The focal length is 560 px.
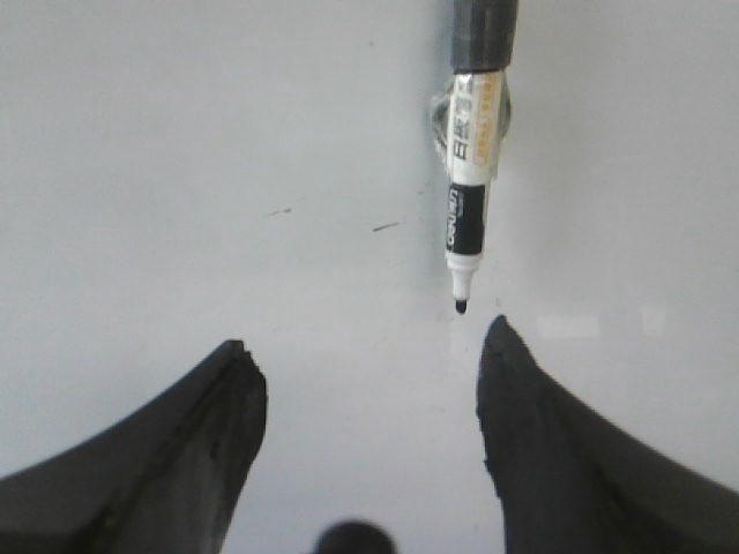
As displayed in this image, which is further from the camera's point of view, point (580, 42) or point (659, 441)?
point (659, 441)

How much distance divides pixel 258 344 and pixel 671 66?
0.210m

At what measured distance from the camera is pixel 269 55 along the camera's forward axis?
0.211 metres

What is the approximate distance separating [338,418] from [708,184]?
0.662ft

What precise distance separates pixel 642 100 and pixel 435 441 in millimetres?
192

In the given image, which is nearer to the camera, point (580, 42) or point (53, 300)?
point (580, 42)

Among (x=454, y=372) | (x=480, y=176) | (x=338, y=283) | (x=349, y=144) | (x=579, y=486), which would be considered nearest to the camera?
(x=579, y=486)

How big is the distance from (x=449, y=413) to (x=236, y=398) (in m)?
0.206

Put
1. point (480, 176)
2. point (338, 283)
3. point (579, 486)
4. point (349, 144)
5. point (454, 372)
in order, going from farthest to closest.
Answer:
point (454, 372), point (338, 283), point (349, 144), point (480, 176), point (579, 486)

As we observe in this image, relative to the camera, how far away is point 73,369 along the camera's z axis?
0.926 ft

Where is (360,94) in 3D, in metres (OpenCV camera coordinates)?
(-0.004, -0.060, 0.218)

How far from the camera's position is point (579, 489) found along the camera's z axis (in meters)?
0.076

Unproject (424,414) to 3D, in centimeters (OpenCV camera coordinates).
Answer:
(2.8, 8.5, 29.3)

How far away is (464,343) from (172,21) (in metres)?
0.185

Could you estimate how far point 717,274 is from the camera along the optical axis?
0.251 meters

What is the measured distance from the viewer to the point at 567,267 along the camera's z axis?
0.826 ft

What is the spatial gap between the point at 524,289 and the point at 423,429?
0.096 meters

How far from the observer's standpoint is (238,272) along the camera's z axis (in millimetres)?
255

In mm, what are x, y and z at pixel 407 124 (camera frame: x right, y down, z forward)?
(14, -50, 223)

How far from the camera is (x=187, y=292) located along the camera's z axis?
0.260 m

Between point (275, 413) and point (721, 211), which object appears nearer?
point (721, 211)

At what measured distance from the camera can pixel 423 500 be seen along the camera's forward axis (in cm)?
32.3

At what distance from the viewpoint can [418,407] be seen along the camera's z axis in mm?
291
